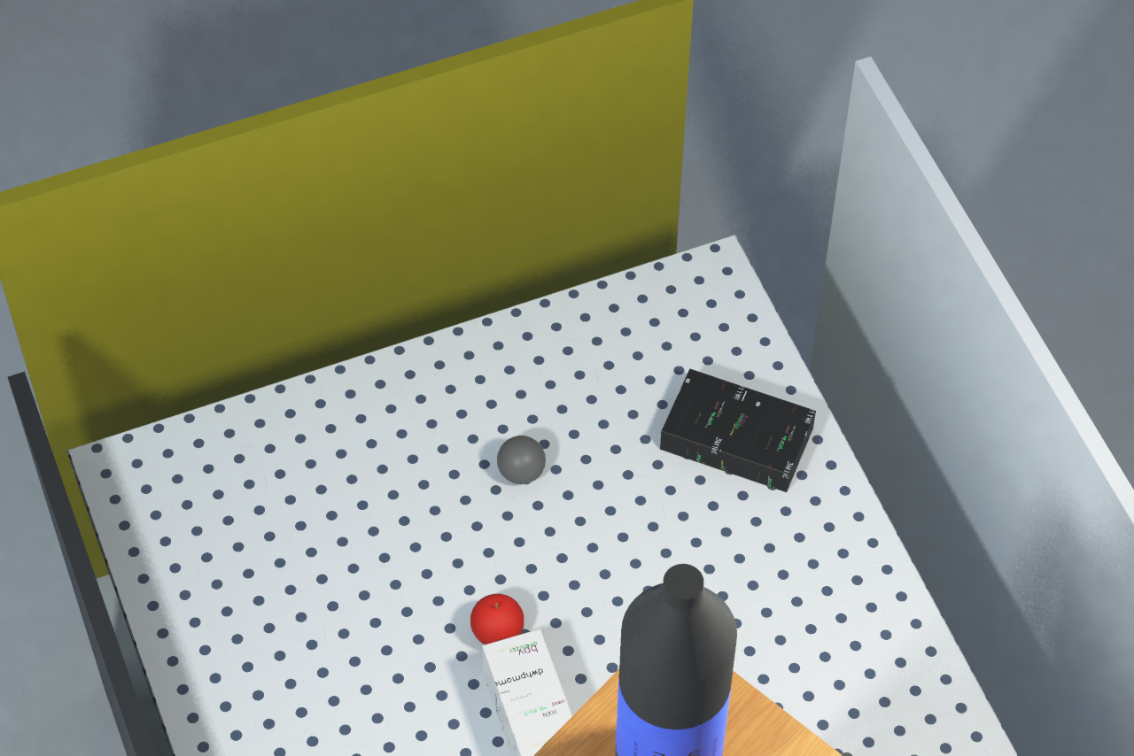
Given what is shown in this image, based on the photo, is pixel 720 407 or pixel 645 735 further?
pixel 720 407

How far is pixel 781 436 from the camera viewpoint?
3.051 metres

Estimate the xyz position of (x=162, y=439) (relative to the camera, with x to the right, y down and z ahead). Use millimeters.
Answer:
(-476, 72, 3093)

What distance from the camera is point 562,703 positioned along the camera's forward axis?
282.8 centimetres

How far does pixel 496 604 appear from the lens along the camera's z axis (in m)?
2.899

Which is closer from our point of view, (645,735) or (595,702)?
(645,735)

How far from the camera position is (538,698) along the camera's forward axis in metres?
2.831

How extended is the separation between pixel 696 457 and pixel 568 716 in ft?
1.308

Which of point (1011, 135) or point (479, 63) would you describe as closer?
point (479, 63)

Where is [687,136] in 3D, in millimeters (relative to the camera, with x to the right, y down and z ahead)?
(190, -379, 4129)

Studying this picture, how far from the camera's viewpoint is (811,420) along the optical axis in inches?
120.63

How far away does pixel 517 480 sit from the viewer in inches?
119.31

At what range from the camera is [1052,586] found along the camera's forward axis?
3.018 m

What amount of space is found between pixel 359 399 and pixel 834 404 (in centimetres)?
75.8

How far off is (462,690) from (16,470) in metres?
1.122

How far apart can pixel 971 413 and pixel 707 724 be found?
3.721 ft

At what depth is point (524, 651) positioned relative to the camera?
2.862 m

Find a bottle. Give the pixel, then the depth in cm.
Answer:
[675,669], 196.1 cm
